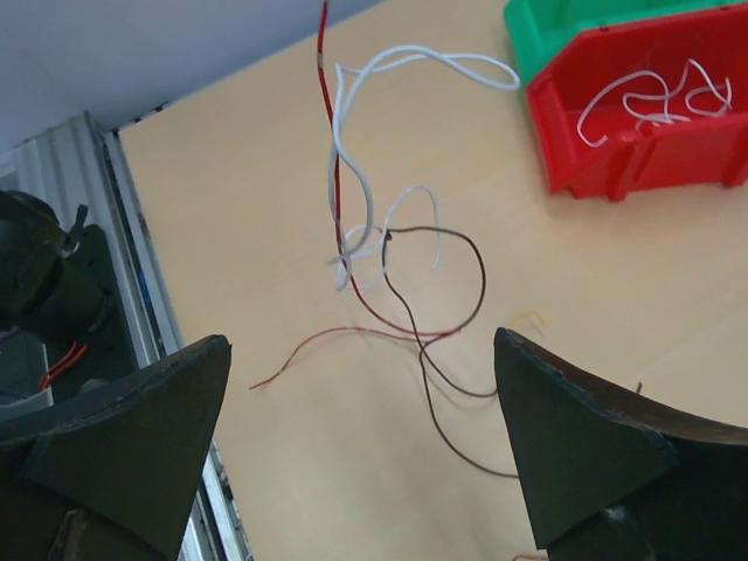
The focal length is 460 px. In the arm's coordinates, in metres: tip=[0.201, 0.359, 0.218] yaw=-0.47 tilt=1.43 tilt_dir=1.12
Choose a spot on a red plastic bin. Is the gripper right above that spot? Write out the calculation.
Red plastic bin: pixel (703, 151)
Where the gripper would land: (415, 462)
Error right in the image ≈ 0.224 m
Error up in the image ≈ 0.192 m
Image right, in the arm's axes = (cos(yaw), sin(yaw)) = (cos(-0.47), sin(-0.47)) = (0.892, -0.453)
Image up, in the arm's axes = (-sin(yaw), cos(yaw)) = (0.453, 0.892)
Move = error right × image right + error up × image up = 0.224 × (0.892, -0.453) + 0.192 × (0.453, 0.892) = (0.287, 0.070) m
Goal = tip + move = (0.201, 0.359) + (0.287, 0.070) = (0.488, 0.429) m
Length of the move = √(0.287² + 0.070²) = 0.295 m
Lined up (within 0.02 m)? 0.295 ≥ 0.02, so no
